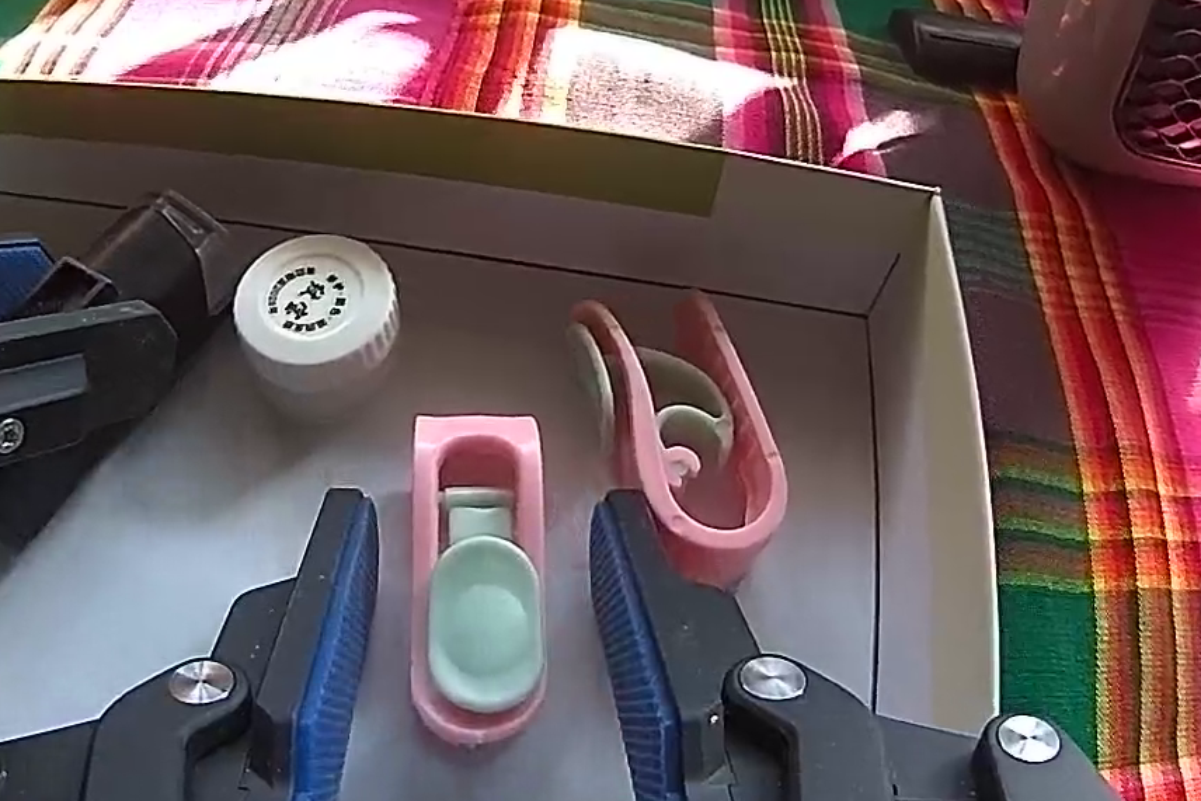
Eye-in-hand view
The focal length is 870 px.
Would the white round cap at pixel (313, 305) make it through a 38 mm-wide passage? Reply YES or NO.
YES
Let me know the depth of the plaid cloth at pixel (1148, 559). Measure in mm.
121 mm
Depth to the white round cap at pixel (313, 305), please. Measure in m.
0.136 m
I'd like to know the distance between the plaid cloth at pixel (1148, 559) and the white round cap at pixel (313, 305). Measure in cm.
16.1 cm
